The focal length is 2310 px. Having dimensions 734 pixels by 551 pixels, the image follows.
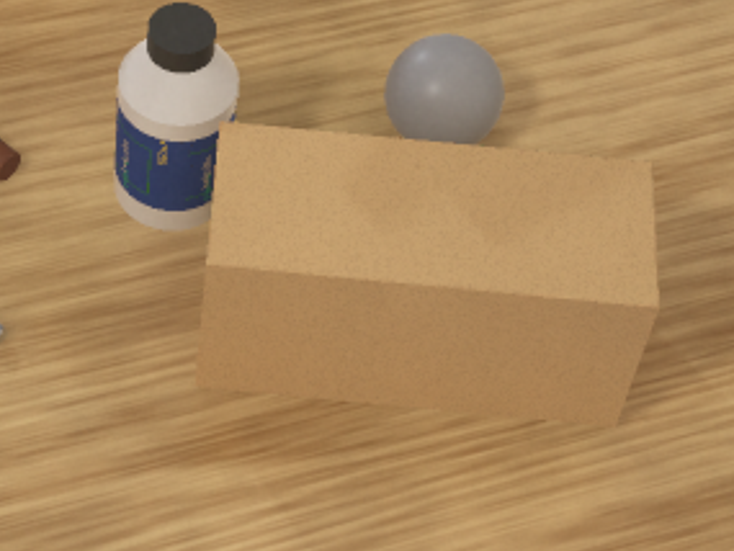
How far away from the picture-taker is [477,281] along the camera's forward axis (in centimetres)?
95.8

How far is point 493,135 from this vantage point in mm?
1129

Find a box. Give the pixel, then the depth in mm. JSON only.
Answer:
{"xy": [428, 274], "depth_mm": 958}

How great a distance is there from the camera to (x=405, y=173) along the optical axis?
3.241 feet

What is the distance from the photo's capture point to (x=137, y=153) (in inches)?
40.76

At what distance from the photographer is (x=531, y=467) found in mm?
1020

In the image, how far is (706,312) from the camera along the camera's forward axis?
3.544 ft

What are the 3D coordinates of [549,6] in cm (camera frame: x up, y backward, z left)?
(13.7, -118.3, -9.3)

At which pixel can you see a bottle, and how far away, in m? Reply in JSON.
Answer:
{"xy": [173, 119], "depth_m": 1.010}

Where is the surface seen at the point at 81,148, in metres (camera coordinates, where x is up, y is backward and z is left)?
(0.061, -1.096, 0.136)

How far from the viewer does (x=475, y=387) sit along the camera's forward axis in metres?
1.015

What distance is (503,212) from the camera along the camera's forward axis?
981 millimetres
